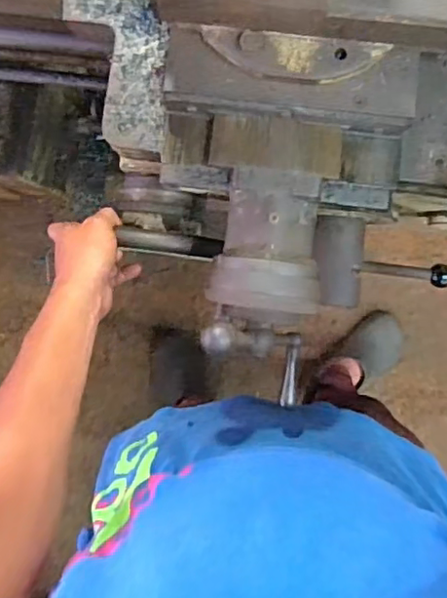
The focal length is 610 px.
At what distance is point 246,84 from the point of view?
499 millimetres

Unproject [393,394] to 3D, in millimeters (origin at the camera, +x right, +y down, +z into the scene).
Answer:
(403, 204, 1517)

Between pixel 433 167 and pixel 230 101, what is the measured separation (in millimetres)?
200

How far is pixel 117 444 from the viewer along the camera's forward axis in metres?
0.745

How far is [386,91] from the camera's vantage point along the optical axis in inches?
19.64

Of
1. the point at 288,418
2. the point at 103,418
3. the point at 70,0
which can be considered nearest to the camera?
the point at 70,0

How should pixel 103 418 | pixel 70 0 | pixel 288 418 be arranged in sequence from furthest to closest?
pixel 103 418 > pixel 288 418 > pixel 70 0

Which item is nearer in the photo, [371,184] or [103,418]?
[371,184]

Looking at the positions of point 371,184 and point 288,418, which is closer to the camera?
point 371,184

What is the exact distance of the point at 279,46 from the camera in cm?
48.0

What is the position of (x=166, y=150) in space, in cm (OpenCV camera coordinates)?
(-5.4, -14.3, 55.1)

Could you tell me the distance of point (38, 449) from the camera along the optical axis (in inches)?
19.49

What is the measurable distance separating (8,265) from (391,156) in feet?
3.764

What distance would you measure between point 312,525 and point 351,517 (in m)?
0.041

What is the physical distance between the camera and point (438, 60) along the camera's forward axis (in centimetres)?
53.7

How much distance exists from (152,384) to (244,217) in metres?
1.056

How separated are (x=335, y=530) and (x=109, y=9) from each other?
47.8cm

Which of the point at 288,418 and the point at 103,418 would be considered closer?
the point at 288,418

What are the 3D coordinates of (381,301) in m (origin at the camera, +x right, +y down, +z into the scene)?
(0.377, -0.011, 1.489)

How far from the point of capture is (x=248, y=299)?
53.5 cm

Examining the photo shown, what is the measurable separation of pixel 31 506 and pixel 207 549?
161 mm

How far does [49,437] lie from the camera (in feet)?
1.656

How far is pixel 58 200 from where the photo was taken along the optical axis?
1.435m
